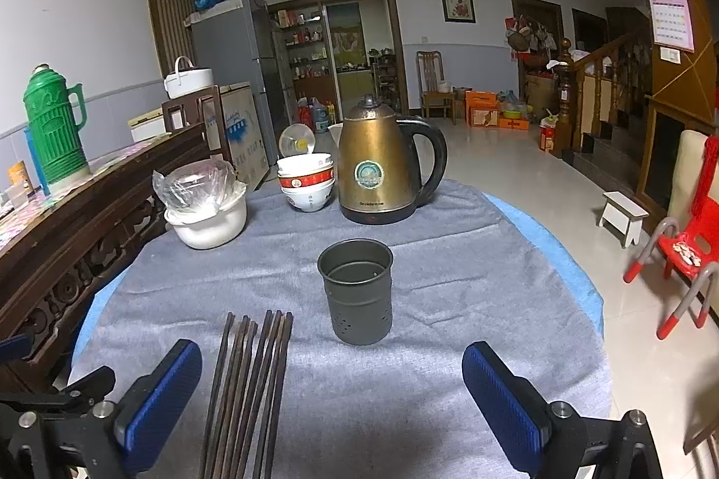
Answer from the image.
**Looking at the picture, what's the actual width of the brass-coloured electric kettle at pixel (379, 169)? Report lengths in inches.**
8.1 inches

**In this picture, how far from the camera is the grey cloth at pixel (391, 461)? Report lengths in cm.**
23.8 centimeters

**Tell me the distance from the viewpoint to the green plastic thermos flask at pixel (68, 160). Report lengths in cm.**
53.9 centimeters

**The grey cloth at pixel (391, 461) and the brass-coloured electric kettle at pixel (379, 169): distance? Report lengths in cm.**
45.1 centimeters

